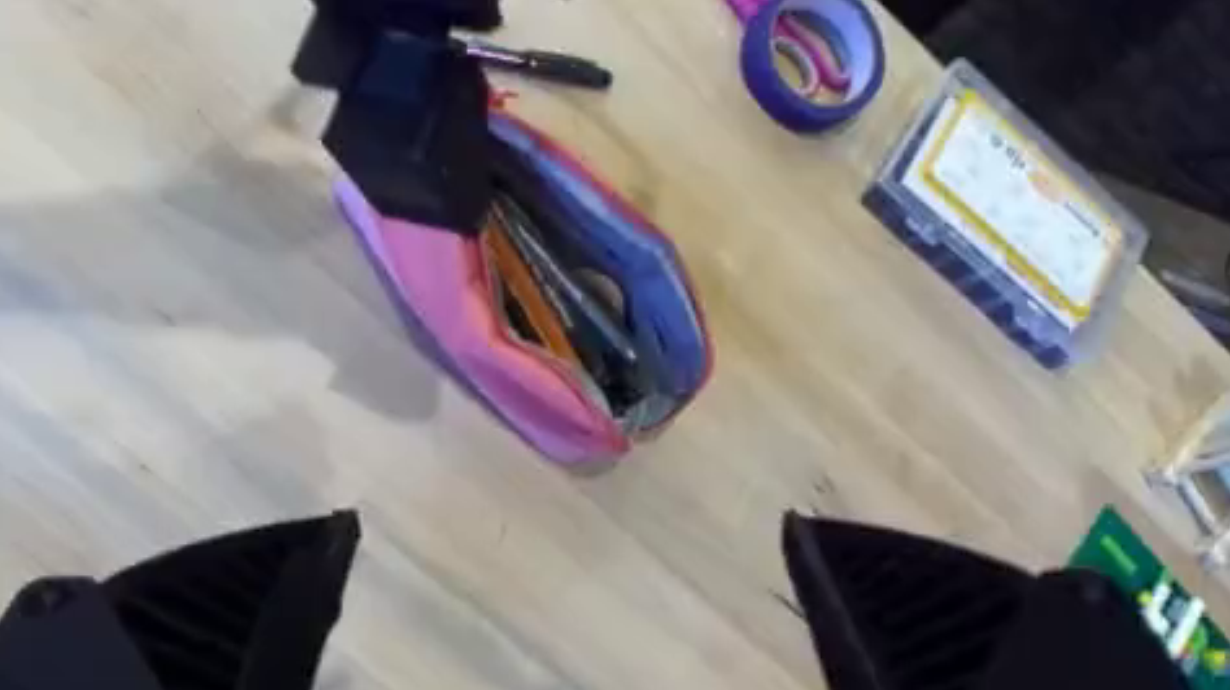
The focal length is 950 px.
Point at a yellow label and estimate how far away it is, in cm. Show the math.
Location: (1008, 206)
Endpoints: (931, 131), (1100, 280)
Apparent size = sqrt((1100 - 931)^2 + (280 - 131)^2) = 225 px
True size ≈ 16.1 cm
Depth = focal length * true size / apparent size = 950 * 16.1 / 225 = 68.0 cm
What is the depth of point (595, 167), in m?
0.585
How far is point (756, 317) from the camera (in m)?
0.601
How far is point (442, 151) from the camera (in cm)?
29.5
